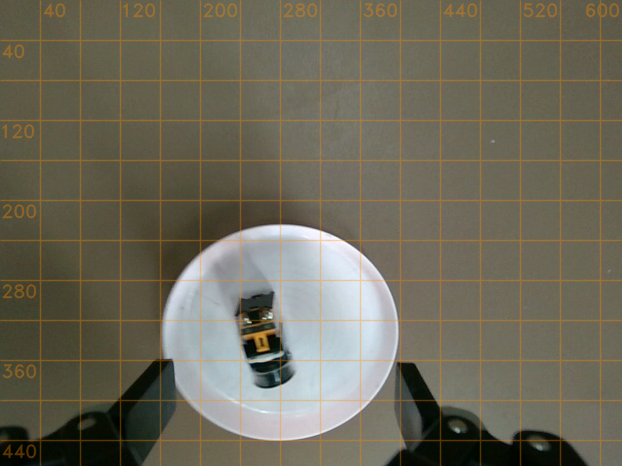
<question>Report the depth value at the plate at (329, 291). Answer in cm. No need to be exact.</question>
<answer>30 cm</answer>
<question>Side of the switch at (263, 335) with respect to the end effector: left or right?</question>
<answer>left</answer>
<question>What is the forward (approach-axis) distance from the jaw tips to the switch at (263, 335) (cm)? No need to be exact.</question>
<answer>11 cm</answer>
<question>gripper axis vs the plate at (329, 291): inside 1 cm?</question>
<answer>no</answer>
